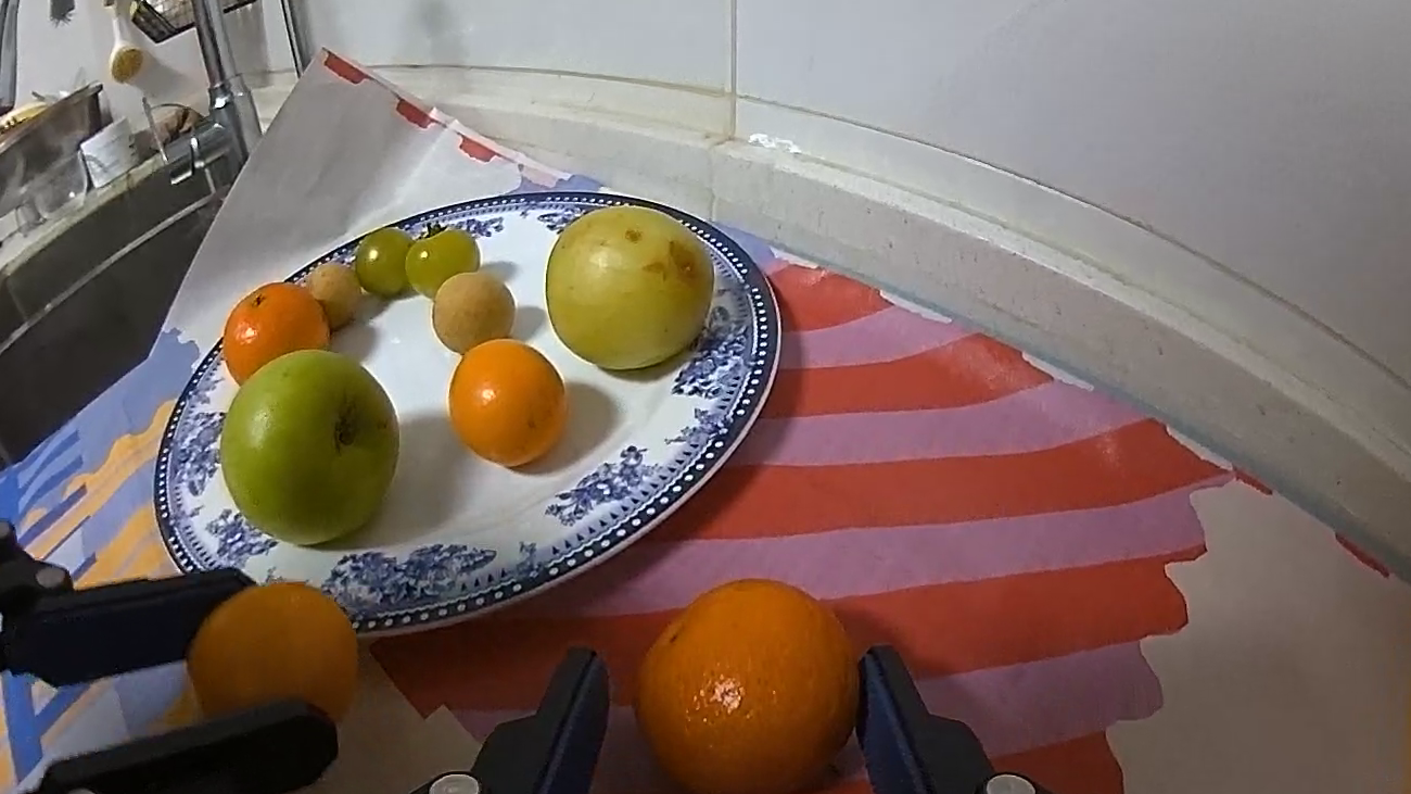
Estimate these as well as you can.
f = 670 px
Should a planner that only sees the left half of the picture be able to grasp the green fruit at [314, 433]?
1: no
2: yes
2
Would pulling the green fruit at [314, 433] toward the small orange at [748, 693] mean dragging it to the left in the image?
1: yes
2: no
2
In a y-up frame laid over the photo, is the y component of the offset vector from the small orange at [748, 693] toward the green fruit at [314, 433] negative or positive?
1: negative
2: positive
2
